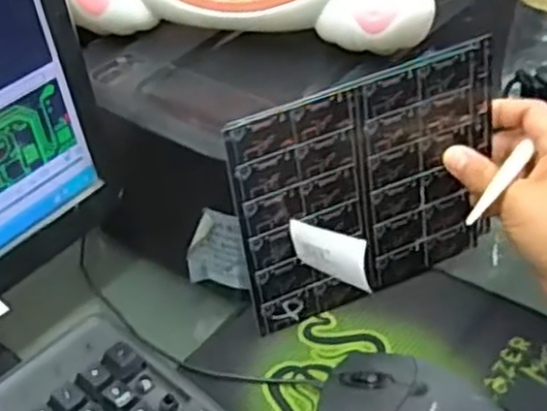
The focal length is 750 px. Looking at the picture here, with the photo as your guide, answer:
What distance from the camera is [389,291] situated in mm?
498

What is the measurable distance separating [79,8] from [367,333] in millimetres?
288

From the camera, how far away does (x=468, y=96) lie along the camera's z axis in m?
0.476

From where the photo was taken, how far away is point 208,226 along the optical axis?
0.461 meters

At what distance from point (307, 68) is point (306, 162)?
90 millimetres

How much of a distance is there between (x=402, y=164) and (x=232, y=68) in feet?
0.416

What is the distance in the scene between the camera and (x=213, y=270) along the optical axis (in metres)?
0.486

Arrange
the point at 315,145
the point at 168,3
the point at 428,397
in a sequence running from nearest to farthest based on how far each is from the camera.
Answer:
the point at 428,397 < the point at 315,145 < the point at 168,3

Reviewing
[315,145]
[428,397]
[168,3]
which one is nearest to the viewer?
[428,397]

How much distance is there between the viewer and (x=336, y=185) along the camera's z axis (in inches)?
17.99

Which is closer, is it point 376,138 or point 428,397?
point 428,397

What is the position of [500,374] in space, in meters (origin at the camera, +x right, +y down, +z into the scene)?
(0.132, 0.099, 0.451)

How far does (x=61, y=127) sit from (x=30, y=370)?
140 mm

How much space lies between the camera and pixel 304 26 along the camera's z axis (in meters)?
0.499

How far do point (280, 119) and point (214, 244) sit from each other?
9.7 cm

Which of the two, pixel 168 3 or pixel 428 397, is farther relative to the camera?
pixel 168 3

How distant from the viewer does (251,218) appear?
0.437 metres

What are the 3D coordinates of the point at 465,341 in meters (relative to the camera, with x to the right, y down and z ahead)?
(0.116, 0.083, 0.469)

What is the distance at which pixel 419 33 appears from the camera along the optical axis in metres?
0.481

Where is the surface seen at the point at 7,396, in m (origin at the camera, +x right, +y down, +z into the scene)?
(-0.143, 0.103, 0.389)

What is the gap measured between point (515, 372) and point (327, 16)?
0.802 feet

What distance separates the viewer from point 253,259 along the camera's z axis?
448mm

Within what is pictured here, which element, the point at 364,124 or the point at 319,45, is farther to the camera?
the point at 319,45
